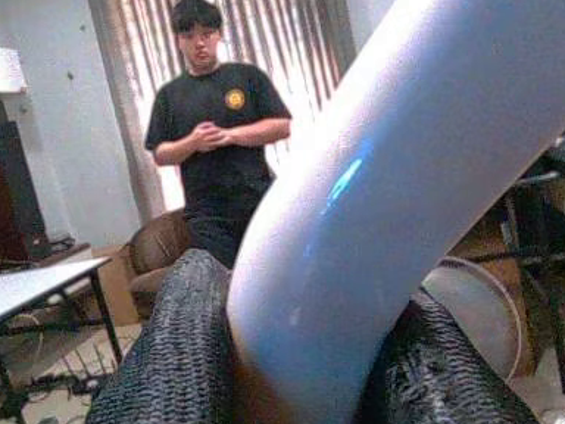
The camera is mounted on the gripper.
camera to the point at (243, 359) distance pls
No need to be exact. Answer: 0.07 meters
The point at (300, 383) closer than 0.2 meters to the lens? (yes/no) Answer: Yes
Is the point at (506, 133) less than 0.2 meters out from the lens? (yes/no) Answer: Yes
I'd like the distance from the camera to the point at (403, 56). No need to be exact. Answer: 0.07 meters
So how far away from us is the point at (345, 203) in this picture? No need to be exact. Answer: 0.07 meters
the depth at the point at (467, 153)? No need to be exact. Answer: 0.07 meters
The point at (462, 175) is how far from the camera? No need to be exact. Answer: 0.07 meters
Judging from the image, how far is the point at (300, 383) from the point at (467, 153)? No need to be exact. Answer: 0.03 meters
